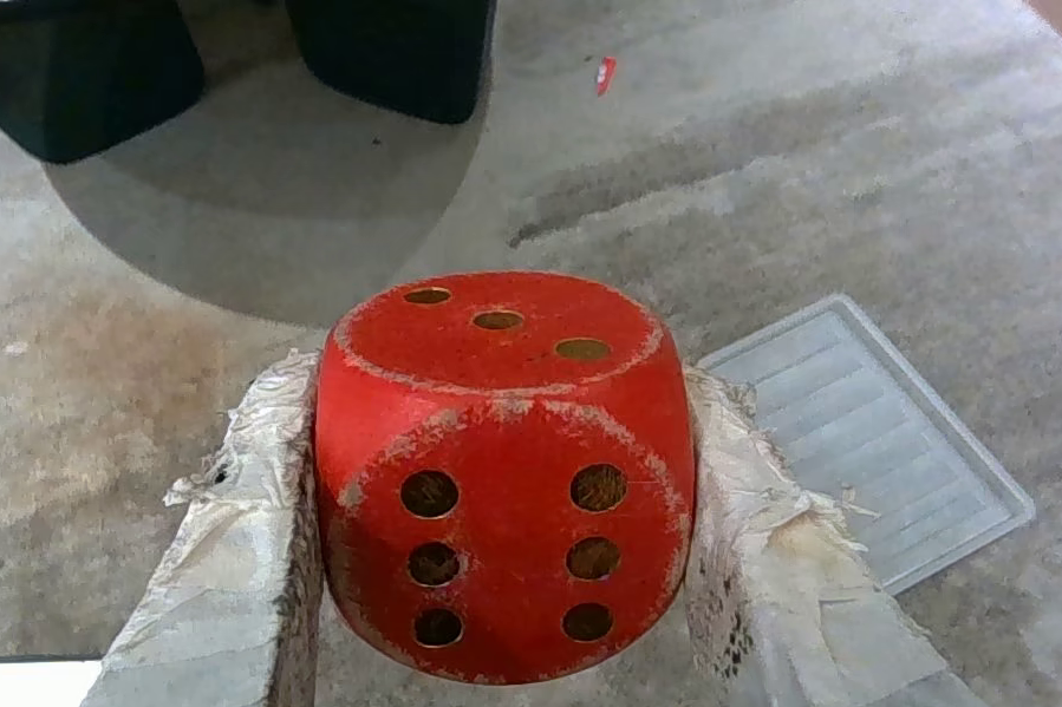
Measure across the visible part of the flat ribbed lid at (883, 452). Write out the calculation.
Real size ≈ 27.8 cm
Opposite edges: (775, 322), (968, 555)
Size in pixels = sqrt((968 - 775)^2 + (555 - 322)^2) = 303 px
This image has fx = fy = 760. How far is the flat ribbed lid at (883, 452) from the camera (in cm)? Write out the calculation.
Depth = focal length * real size / size in pixels = 760 * 27.8 / 303 = 69.7 cm
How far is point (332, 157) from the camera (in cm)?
94.2
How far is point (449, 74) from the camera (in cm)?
86.1
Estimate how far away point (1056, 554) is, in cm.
66.1
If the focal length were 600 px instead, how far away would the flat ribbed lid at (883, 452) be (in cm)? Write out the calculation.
Depth = focal length * real size / size in pixels = 600 * 27.8 / 303 = 55.0 cm
